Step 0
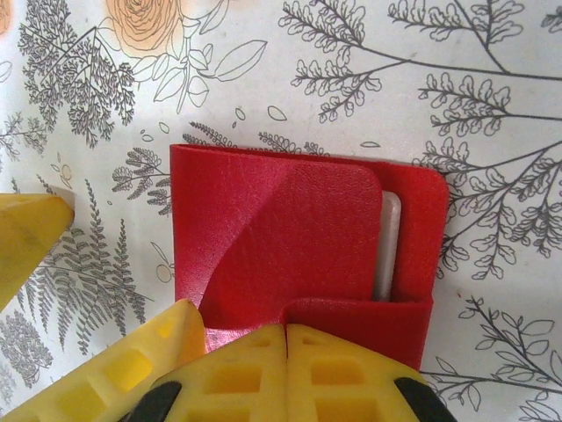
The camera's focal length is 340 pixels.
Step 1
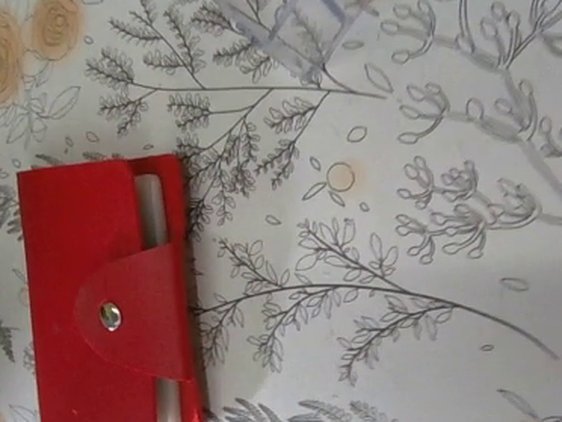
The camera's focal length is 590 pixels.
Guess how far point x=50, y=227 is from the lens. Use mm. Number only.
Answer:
226
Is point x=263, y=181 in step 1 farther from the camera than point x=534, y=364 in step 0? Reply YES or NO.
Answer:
YES
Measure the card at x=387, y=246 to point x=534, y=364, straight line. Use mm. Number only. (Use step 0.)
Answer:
40
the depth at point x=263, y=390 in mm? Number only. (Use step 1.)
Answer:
199
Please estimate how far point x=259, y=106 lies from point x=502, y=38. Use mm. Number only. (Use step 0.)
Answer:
57
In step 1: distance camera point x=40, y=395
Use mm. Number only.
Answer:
239
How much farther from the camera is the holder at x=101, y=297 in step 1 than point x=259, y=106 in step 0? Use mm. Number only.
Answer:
113
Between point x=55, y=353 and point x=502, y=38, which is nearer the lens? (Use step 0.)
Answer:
point x=502, y=38
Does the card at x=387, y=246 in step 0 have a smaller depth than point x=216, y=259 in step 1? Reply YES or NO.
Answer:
YES
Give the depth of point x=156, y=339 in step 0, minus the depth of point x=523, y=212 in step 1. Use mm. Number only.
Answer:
-66
